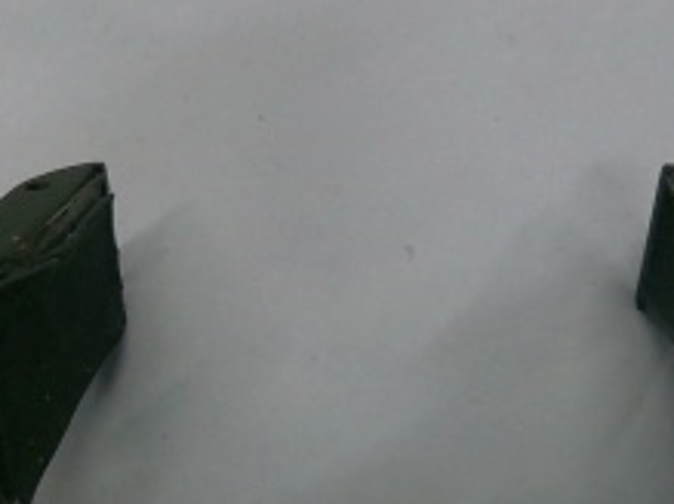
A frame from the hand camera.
Input: Find the distance between the point at (x=583, y=23) and the camera. Use centimeters.
Output: It's 12.6 centimetres away.
Input: What depth would a depth sensor at the camera report for the point at (x=392, y=90)? Use centimeters.
Output: Estimated at 11.9 centimetres.
Input: Please report the distance between the lens and the point at (x=158, y=173). Use centimeters.
Output: The camera is 11.1 centimetres from the point at (x=158, y=173).
Input: how far away is the point at (x=521, y=502) from the point at (x=401, y=428)
Use centimeters.
Output: ~1.9 centimetres
Input: How far off is the point at (x=521, y=502) from whoever took this picture? Use centimeters.
Output: About 9.3 centimetres from the camera.
